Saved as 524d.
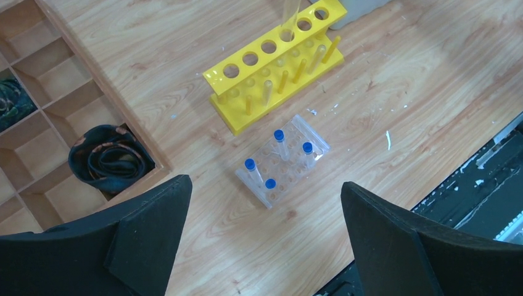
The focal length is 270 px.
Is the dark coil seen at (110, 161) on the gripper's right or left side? Left.
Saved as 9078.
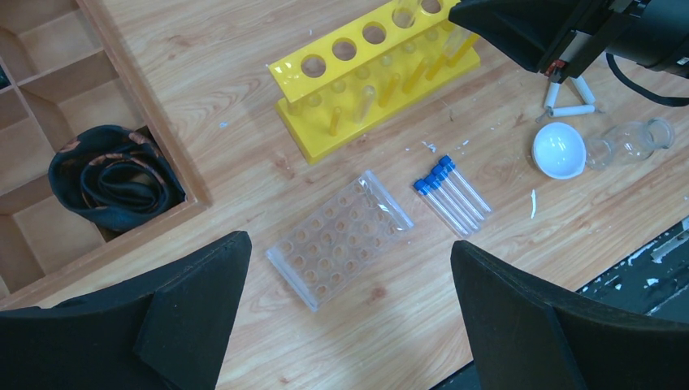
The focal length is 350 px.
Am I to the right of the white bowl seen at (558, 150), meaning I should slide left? No.
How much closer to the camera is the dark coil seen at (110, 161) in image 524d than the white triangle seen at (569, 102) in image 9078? 5.9cm.
